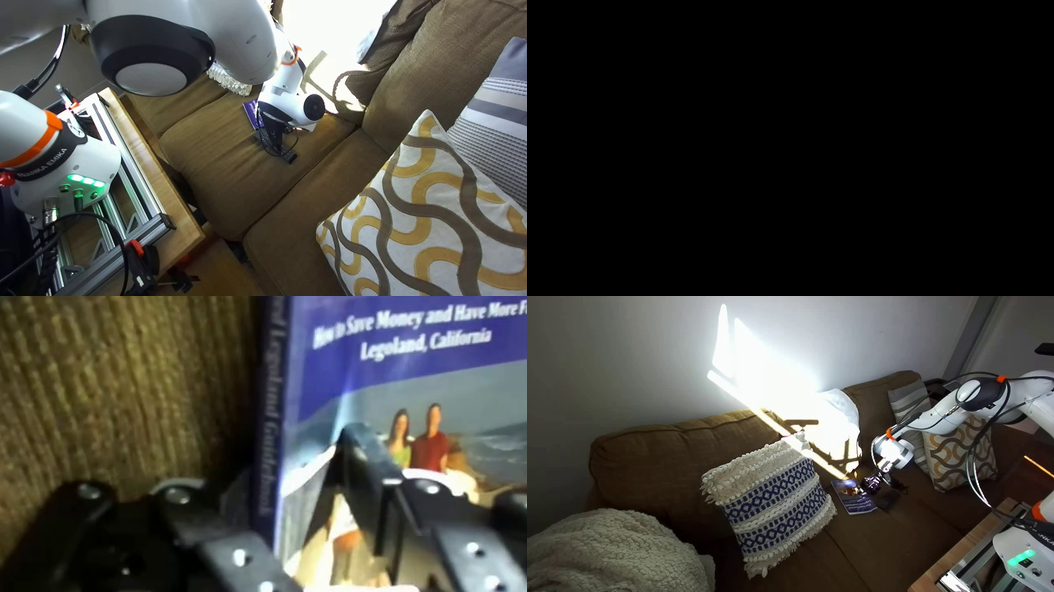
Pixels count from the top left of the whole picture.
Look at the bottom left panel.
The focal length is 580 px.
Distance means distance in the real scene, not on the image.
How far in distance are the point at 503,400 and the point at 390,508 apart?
12.7 centimetres

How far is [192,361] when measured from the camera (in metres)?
0.131

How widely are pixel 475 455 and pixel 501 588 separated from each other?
5.64 inches

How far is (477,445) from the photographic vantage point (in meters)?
0.228

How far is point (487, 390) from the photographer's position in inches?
8.76

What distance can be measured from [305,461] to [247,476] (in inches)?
0.59

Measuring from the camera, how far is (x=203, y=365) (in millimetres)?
134

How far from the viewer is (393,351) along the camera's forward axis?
7.13 inches

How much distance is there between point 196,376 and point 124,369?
0.020 m

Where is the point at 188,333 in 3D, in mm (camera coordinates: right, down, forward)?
(-17, -25, 127)

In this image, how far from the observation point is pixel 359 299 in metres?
0.161

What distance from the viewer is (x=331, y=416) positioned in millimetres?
162

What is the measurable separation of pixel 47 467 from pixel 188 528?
32mm

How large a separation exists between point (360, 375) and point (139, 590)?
0.100m

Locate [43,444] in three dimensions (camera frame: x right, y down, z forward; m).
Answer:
(-0.044, 0.000, 0.112)

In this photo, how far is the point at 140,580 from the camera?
0.324ft

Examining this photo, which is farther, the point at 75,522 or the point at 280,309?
the point at 280,309

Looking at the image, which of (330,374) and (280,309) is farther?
(330,374)

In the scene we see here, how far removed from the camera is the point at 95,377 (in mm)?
115

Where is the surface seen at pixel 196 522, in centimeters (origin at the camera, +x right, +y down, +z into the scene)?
(-1.3, 1.5, 11.3)

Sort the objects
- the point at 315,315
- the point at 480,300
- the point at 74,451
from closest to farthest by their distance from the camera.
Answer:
the point at 74,451, the point at 315,315, the point at 480,300

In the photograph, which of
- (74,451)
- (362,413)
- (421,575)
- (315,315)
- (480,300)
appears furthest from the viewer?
(480,300)

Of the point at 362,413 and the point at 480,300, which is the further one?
the point at 480,300
